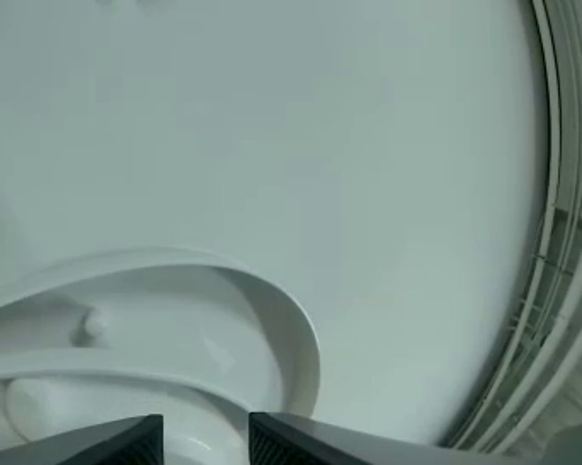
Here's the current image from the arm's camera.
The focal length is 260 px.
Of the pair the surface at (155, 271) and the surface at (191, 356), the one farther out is the surface at (191, 356).
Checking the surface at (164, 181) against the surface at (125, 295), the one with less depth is the surface at (125, 295).
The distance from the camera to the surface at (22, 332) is 10.0 cm.
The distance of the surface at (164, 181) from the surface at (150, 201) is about 2.3 cm.
